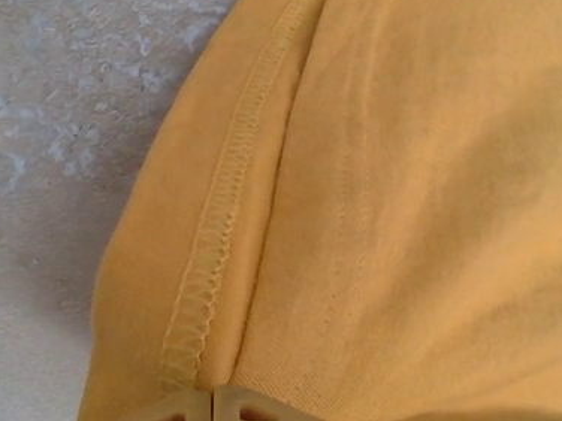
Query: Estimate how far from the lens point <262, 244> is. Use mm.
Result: The camera is 159 mm from point <262, 244>.
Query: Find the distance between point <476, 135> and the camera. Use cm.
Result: Depth: 21.6 cm.
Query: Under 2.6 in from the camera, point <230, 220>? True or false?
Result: False.
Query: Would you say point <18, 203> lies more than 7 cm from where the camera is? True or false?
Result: True.
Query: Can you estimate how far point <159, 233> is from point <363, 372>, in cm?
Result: The distance is about 8.1 cm.
